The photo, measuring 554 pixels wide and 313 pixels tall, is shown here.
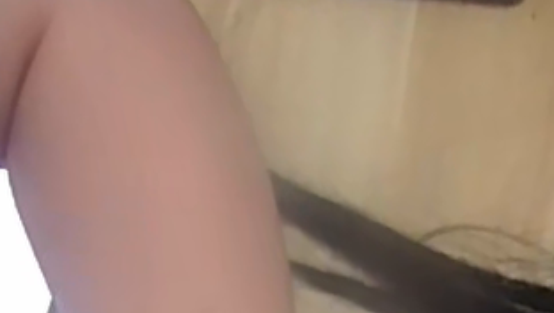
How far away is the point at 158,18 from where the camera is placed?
34.4cm

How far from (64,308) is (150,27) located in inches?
3.51

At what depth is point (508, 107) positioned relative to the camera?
385mm

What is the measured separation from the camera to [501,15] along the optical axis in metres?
0.407

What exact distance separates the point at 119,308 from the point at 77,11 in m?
0.090

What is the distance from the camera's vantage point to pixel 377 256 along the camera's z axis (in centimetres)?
35.5

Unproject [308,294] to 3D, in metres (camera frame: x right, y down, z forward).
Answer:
(0.010, 0.044, 0.349)

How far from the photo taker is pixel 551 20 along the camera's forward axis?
40.2 centimetres

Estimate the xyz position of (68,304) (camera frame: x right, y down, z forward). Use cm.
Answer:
(-6.0, 4.3, 32.0)

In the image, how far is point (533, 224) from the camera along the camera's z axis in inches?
13.96

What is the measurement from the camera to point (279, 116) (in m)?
0.377

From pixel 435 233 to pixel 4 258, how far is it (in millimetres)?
272

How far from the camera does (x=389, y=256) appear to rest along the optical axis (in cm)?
35.3

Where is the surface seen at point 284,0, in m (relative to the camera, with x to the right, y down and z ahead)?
(0.003, -0.059, 0.410)

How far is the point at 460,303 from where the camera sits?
1.099ft
